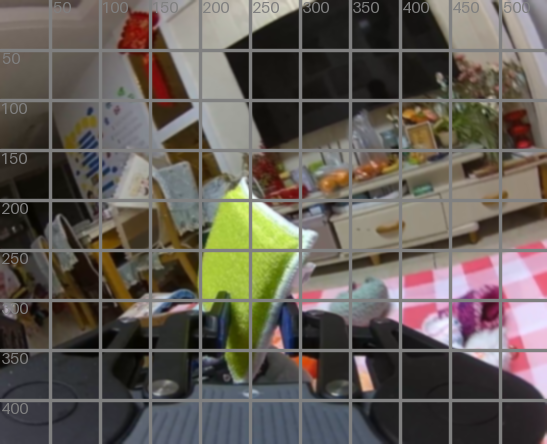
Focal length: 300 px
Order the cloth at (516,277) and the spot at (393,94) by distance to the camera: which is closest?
The cloth at (516,277)
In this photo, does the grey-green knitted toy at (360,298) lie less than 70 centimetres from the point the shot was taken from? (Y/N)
Y
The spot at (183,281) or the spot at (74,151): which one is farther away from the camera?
The spot at (74,151)
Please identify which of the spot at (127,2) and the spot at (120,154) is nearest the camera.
The spot at (127,2)
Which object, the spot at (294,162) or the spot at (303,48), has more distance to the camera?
The spot at (294,162)
